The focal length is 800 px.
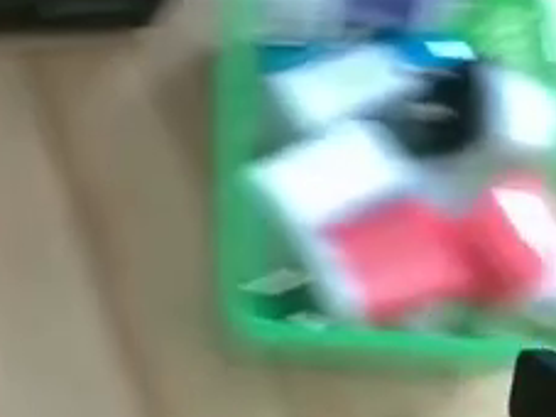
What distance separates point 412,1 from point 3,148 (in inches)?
5.38

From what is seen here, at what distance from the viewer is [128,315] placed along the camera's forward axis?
0.237 m

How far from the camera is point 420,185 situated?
0.239 metres

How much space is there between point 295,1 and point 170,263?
3.44 inches

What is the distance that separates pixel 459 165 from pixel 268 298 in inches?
2.82

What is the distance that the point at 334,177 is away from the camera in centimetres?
23.1

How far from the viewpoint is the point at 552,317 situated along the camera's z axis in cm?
21.7

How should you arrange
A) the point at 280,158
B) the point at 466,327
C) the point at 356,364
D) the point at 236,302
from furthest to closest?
the point at 356,364, the point at 280,158, the point at 466,327, the point at 236,302

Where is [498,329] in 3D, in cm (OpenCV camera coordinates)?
(5.7, 3.2, 21.4)

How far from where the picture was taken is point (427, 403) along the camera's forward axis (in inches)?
10.04

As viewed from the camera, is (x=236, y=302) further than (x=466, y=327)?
No

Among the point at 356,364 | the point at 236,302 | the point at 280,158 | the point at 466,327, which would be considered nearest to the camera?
the point at 236,302

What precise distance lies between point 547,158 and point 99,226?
136mm

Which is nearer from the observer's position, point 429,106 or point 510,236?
point 510,236

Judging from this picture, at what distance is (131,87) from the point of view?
0.906ft

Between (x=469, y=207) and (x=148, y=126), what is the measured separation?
0.359ft

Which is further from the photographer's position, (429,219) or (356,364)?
(356,364)

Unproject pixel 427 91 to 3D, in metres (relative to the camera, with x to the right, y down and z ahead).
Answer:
(0.044, -0.034, 0.249)

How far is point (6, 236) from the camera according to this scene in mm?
236

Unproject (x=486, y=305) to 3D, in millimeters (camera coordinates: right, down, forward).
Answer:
(54, 26, 218)

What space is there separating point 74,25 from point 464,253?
0.493 feet

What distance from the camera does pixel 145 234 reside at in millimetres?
252

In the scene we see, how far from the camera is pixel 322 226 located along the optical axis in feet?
0.724
